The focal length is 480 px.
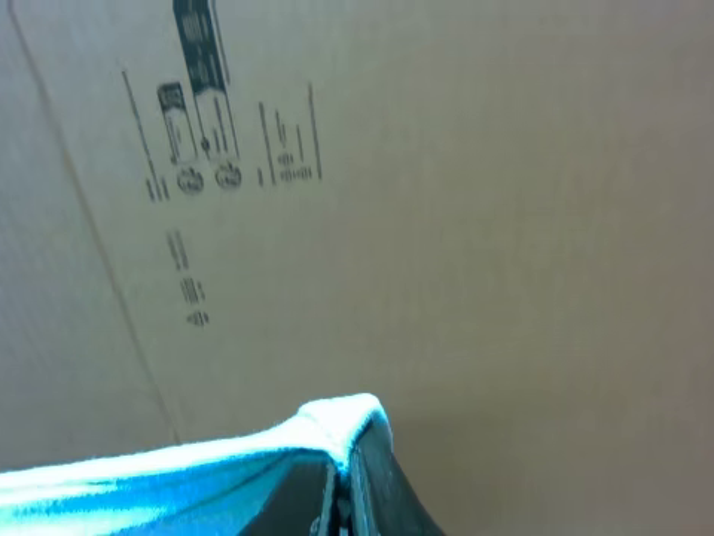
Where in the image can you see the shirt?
(139, 469)

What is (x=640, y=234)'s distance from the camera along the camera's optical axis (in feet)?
1.16

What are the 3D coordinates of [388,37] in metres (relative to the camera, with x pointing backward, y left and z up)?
(-0.279, -0.018, 0.133)

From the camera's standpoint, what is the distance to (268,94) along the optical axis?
28.5cm

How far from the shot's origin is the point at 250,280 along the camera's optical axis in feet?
1.11

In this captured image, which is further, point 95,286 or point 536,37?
point 95,286

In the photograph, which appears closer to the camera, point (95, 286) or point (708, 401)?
point (95, 286)

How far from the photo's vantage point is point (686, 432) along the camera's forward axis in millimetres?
460

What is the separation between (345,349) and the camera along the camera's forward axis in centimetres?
37.4

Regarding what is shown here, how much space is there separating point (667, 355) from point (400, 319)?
0.23m

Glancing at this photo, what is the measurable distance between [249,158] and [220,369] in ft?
0.55

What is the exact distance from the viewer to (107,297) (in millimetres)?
332

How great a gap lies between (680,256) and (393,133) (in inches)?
9.52

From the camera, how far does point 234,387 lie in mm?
379

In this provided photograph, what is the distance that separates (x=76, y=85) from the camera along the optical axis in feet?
0.89

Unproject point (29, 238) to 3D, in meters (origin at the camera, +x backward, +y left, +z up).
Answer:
(-0.306, 0.214, 0.019)

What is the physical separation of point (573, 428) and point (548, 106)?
0.953ft
